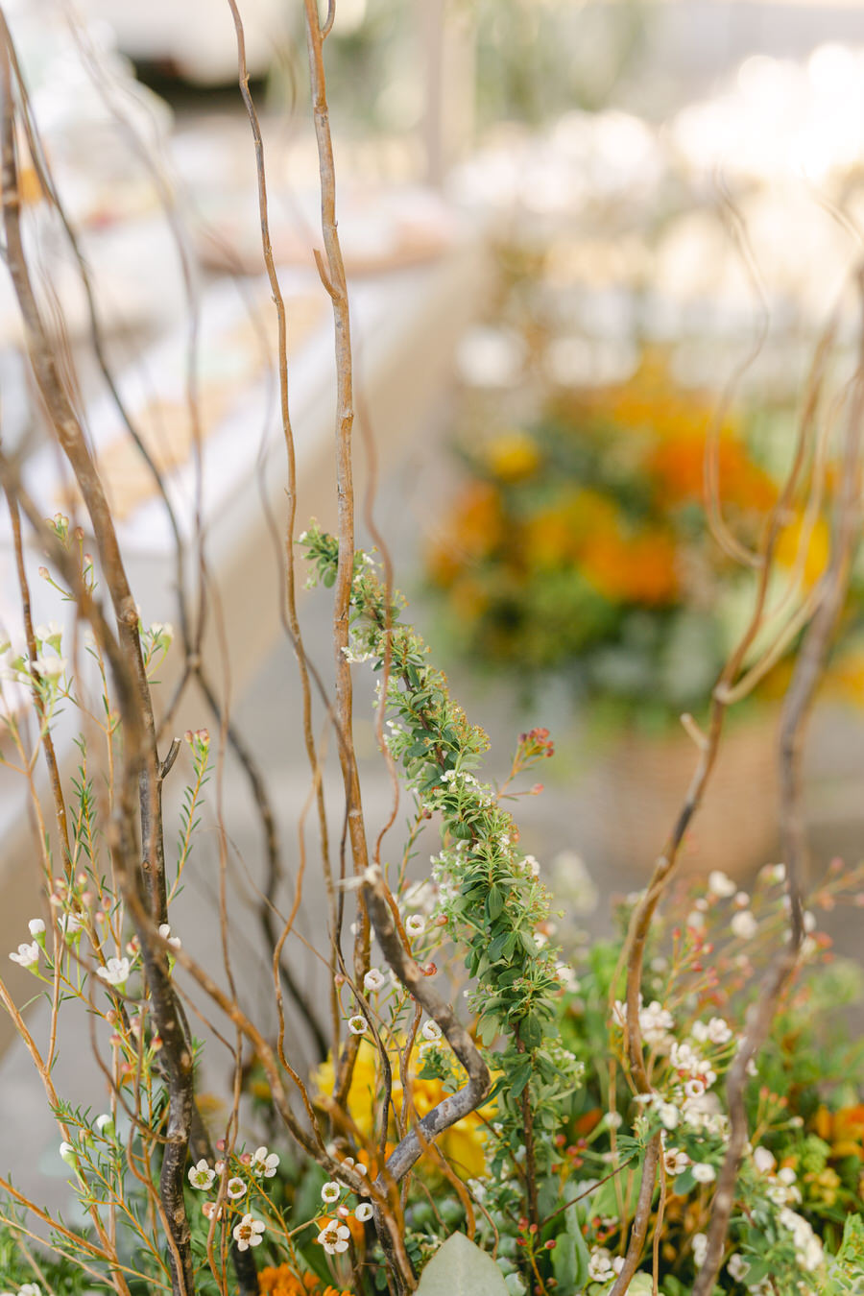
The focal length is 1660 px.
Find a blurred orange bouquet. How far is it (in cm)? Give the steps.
Position in the image: (607, 547)
Edges: (467, 656), (746, 438)
Apparent size = √((746 - 467)² + (656 - 438)²) = 354 px
Physical size ≈ 40.7 cm
Depth = focal length × physical size / apparent size = 1660 × 40.7 / 354 = 190.9 cm
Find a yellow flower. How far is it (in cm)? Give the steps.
Position in the image: (423, 1103)
Edges: (322, 1063), (485, 1158)
Apparent size = √((485 - 322)² + (1158 - 1063)²) = 189 px
Physical size ≈ 9.0 cm
Depth = focal length × physical size / apparent size = 1660 × 9.0 / 189 = 79.0 cm
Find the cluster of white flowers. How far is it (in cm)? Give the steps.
Position in the image: (330, 1198)
Edges: (333, 1255), (349, 1156)
Apparent size = √((349 - 333)² + (1255 - 1156)²) = 100 px
Physical size ≈ 4.1 cm
Depth = focal length × physical size / apparent size = 1660 × 4.1 / 100 = 68.1 cm
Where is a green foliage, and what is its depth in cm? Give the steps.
Position in the image: (473, 861)
Edges: (312, 524), (545, 1166)
Apparent size = √((545 - 312)² + (1166 - 524)²) = 683 px
Physical size ≈ 27.5 cm
Depth = focal length × physical size / apparent size = 1660 × 27.5 / 683 = 66.8 cm
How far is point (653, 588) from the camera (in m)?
1.868
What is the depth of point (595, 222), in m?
2.551
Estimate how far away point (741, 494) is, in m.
1.796
